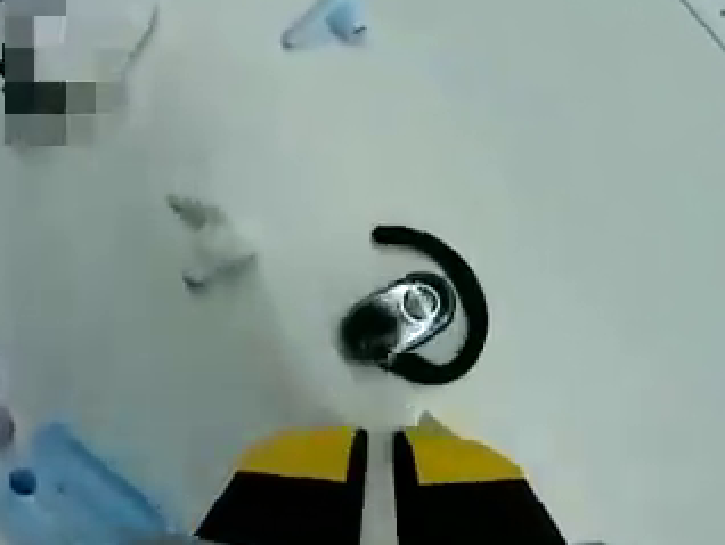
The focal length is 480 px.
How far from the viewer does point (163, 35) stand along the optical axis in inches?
6.54

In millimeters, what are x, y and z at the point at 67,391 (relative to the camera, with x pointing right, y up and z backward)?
(-93, -41, -129)

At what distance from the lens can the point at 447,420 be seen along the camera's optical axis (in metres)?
0.130

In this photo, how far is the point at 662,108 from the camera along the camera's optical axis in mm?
159

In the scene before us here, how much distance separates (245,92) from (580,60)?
0.131 meters

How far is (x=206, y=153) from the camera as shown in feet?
0.497

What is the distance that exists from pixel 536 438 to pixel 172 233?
0.126m

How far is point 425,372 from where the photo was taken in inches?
5.26

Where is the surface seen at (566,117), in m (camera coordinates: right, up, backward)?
(0.074, 0.055, -0.157)

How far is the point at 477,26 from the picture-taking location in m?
0.168

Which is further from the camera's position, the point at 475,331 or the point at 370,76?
the point at 370,76

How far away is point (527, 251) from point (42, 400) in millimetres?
163

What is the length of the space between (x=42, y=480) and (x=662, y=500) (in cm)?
18.3

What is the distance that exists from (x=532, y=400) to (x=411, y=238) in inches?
2.38

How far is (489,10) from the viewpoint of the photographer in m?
0.171

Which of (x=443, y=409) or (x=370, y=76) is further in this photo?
(x=370, y=76)

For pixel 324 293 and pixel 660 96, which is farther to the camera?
pixel 660 96

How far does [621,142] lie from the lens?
6.08 inches

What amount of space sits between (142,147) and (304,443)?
115 mm

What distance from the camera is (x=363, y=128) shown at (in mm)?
154

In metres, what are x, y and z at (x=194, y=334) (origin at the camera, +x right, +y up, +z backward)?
(-0.049, -0.019, -0.136)
